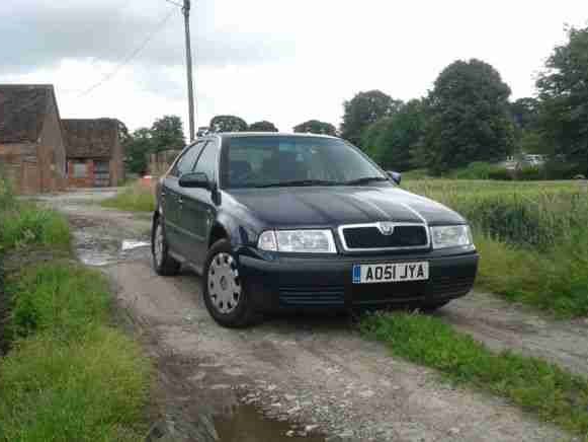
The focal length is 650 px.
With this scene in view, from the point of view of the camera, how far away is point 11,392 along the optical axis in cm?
319

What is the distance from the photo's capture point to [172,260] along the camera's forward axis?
7.23m

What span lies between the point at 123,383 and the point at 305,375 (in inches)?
44.4

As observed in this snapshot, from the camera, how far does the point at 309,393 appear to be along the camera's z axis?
364 cm

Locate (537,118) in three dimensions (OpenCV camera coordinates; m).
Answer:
(14.68, -6.18, 39.36)

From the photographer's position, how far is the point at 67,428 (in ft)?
8.96

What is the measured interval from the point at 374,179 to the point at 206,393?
10.2ft

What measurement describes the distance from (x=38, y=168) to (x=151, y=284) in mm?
33360

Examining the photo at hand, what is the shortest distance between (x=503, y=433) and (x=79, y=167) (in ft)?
183

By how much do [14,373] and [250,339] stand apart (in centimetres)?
176

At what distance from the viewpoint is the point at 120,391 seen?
3199 millimetres

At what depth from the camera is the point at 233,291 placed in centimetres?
494

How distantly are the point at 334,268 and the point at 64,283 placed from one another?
2.48m

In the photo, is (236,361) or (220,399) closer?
(220,399)

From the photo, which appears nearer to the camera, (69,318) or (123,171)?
(69,318)

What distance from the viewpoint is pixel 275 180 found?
18.9 feet

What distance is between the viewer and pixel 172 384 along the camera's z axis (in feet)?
12.3

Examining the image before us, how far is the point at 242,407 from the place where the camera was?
11.4 ft

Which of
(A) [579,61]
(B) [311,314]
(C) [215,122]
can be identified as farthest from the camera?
(C) [215,122]

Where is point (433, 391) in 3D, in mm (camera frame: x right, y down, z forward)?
(772, 943, 3612)

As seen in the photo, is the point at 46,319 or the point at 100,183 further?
the point at 100,183

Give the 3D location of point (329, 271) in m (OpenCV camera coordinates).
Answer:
(0.25, 0.35, 4.52)

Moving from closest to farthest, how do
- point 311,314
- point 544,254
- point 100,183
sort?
point 311,314 < point 544,254 < point 100,183
